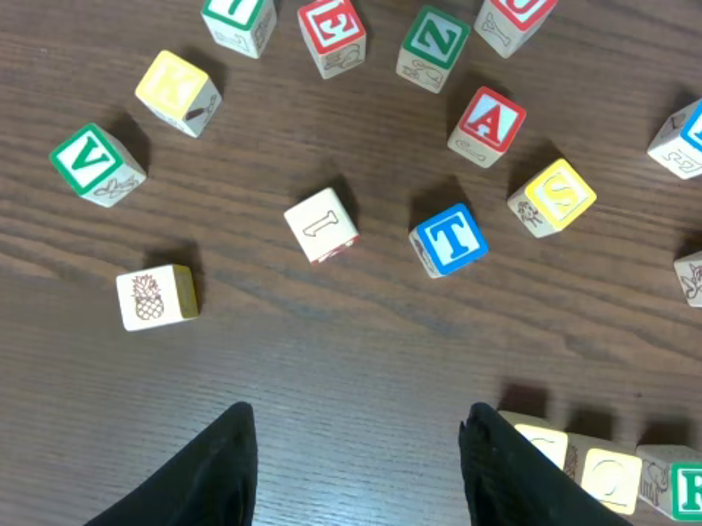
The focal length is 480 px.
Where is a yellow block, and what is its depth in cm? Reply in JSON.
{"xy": [171, 82], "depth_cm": 25.6}
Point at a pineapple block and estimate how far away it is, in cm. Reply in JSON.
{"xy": [155, 290], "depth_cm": 24.7}
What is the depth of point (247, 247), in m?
0.281
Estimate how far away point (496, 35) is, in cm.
28.3
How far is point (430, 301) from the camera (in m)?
0.281
